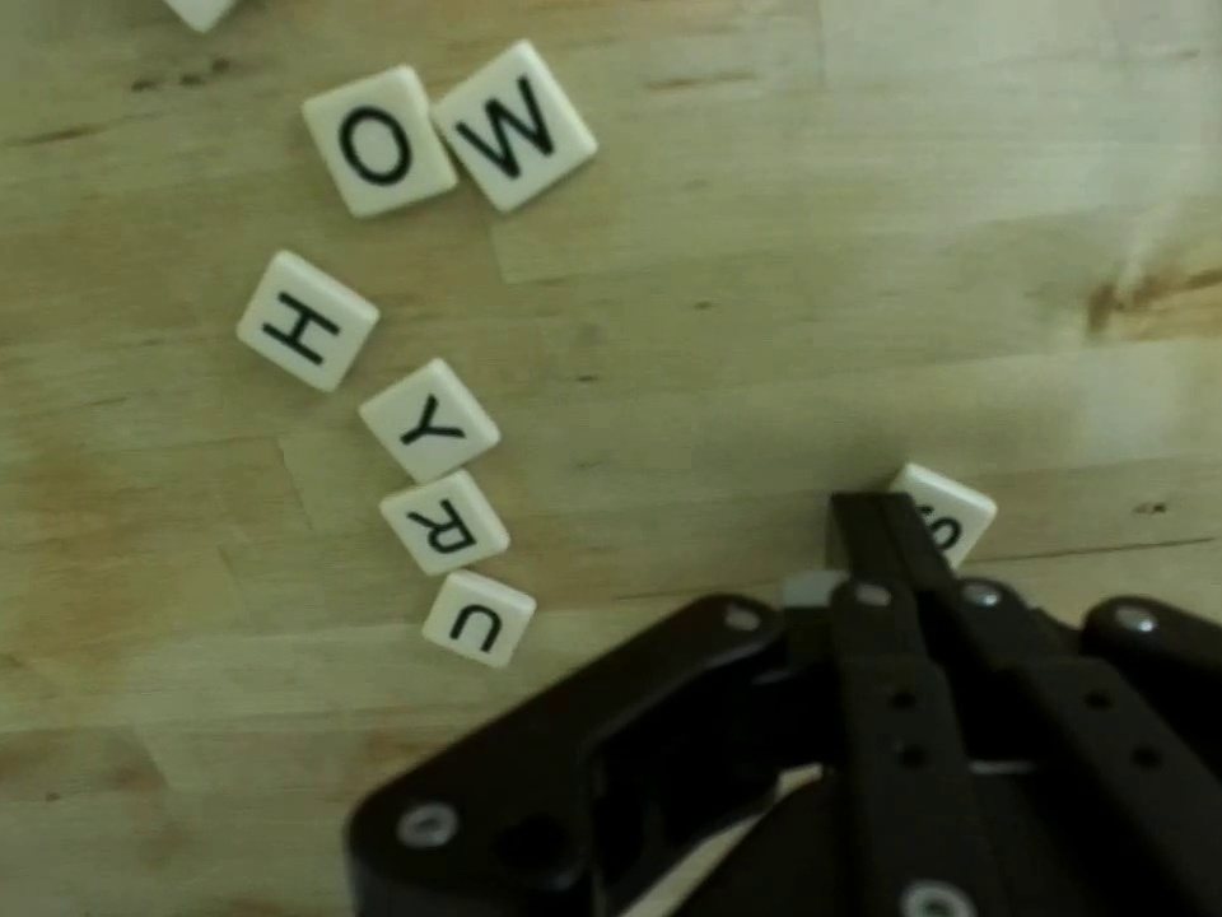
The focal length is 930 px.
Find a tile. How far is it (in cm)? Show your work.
Position in the image: (507, 119)
Edge pixels: (463, 163), (564, 93)
Size in the image = √((564 − 463)² + (163 − 93)²) = 123 px
True size ≈ 1.9 cm
Depth = focal length × true size / size in the image = 930 × 1.9 / 123 = 14.4 cm
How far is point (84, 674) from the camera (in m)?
0.213
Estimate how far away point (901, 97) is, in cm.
13.9
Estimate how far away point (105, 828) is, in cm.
24.0
